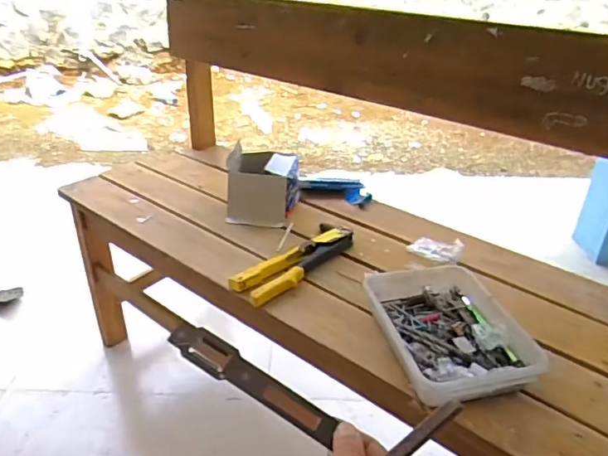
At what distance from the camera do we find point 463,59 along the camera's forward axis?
0.795 meters

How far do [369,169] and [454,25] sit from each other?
1.840m

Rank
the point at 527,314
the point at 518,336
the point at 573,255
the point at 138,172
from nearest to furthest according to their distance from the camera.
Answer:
the point at 518,336, the point at 527,314, the point at 138,172, the point at 573,255

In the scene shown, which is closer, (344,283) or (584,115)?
(584,115)

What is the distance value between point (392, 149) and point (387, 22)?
197.3 cm

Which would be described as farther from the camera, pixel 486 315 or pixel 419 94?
pixel 419 94

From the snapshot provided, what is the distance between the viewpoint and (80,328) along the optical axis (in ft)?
4.513

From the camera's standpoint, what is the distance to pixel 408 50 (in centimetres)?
84.3

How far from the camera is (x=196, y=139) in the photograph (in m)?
1.320

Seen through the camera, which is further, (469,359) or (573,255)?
(573,255)

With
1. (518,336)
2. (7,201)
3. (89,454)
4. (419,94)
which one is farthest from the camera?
(7,201)

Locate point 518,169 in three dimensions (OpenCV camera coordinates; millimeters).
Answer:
(1074, -294, 2631)

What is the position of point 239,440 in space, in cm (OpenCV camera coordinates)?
(-13.3, 43.5, 105.8)

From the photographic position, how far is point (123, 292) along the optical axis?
3.733ft

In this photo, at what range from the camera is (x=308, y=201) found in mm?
1117

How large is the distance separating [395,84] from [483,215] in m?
1.361

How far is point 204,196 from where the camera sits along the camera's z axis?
1.099 metres

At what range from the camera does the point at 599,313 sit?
800 millimetres

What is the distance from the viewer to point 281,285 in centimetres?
79.5

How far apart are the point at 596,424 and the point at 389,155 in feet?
7.225

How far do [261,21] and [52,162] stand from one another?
204.2cm

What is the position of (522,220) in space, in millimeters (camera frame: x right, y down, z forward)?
(829, -27, 1993)

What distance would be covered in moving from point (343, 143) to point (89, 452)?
6.954ft
